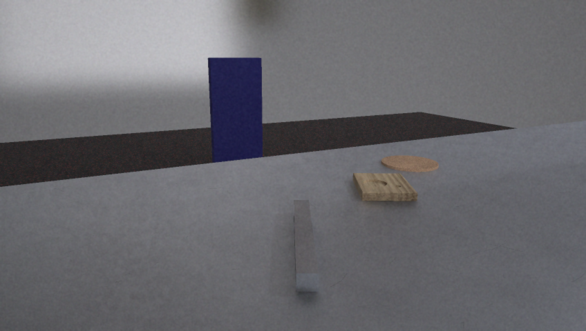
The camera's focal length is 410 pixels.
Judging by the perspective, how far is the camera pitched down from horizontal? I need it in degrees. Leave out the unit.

15

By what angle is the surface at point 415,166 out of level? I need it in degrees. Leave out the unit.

1

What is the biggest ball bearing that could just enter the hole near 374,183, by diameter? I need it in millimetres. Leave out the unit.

30

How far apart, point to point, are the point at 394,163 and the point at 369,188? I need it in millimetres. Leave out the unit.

158

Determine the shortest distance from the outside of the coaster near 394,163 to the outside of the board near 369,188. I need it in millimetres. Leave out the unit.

52

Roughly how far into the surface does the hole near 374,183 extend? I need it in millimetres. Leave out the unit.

3

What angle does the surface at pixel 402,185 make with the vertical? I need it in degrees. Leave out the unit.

89

